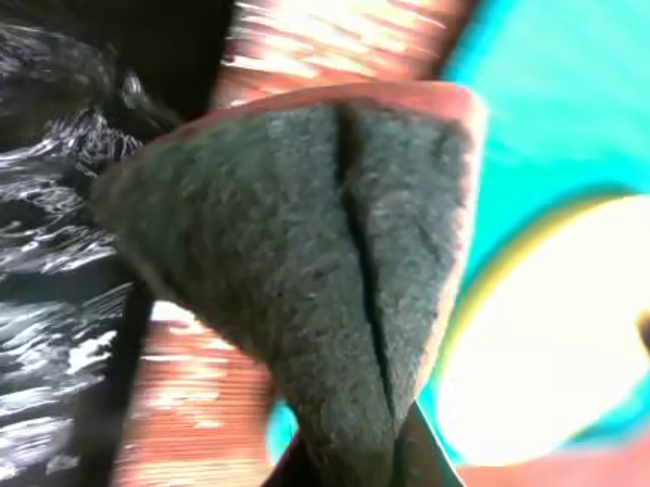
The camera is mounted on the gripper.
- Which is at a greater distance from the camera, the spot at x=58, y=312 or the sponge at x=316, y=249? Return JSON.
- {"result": "spot at x=58, y=312"}
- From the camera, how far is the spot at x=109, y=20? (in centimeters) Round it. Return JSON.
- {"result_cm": 13}
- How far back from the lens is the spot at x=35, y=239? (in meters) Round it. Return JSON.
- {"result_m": 0.15}
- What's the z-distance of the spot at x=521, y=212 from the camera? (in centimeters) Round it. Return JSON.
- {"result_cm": 23}
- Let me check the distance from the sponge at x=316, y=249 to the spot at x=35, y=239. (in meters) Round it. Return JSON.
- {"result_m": 0.11}
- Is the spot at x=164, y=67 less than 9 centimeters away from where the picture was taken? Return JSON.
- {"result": false}
